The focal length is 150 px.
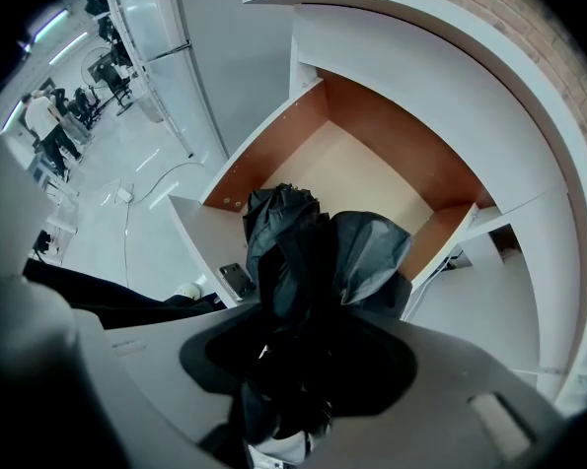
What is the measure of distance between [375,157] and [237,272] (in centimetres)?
29.2

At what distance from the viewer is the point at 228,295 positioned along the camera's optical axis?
13.6 centimetres

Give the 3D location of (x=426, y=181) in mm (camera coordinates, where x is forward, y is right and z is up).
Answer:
(178, 210, 83)

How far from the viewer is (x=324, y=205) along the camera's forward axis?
0.860 feet

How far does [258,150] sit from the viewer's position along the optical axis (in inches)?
8.38

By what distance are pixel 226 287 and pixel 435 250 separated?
24.0 centimetres

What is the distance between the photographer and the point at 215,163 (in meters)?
0.625

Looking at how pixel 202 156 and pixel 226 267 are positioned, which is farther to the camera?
pixel 202 156

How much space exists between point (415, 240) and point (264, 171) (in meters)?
0.291

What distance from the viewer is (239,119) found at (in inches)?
18.71

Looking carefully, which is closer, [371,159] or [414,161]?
[414,161]

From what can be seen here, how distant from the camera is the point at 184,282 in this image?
770mm

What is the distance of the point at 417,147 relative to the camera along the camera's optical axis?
144 mm

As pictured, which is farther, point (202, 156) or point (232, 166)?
point (202, 156)

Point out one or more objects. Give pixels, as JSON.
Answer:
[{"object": "black folded umbrella", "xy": [315, 248]}]

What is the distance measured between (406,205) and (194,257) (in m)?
0.326

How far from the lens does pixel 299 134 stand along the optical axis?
0.241m

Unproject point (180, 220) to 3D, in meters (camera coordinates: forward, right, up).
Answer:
(0.156, -0.136, 0.016)
